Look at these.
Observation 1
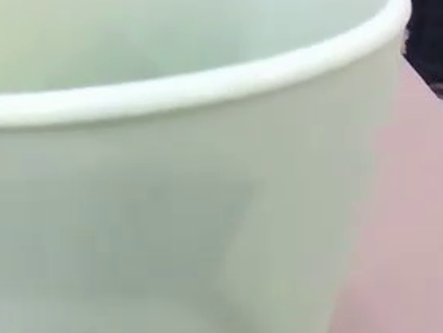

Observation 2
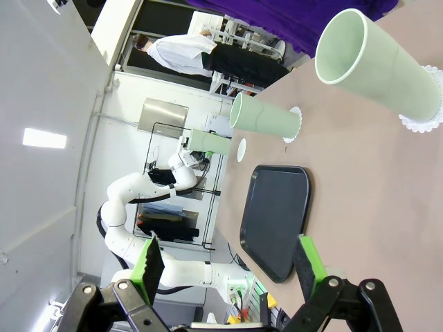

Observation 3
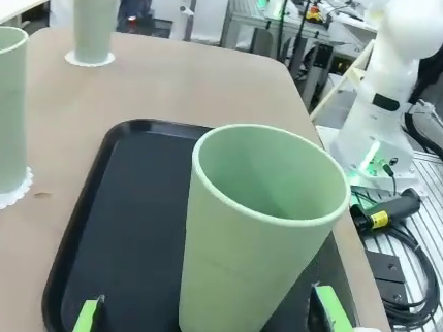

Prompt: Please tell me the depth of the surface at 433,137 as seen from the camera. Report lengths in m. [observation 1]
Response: 0.323 meters

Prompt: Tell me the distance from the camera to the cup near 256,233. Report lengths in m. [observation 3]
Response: 0.163 meters

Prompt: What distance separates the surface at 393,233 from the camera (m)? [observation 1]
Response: 0.260 meters

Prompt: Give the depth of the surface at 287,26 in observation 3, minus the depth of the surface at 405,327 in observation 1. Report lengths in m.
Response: 1.732 meters

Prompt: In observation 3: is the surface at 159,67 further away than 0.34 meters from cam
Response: Yes

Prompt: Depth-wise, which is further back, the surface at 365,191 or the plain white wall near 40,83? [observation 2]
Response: The plain white wall near 40,83

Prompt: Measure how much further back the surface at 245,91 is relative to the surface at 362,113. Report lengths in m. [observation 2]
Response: 2.940 meters

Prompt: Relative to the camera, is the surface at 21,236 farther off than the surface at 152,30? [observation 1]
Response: No

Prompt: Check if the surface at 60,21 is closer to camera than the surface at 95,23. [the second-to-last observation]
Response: Yes

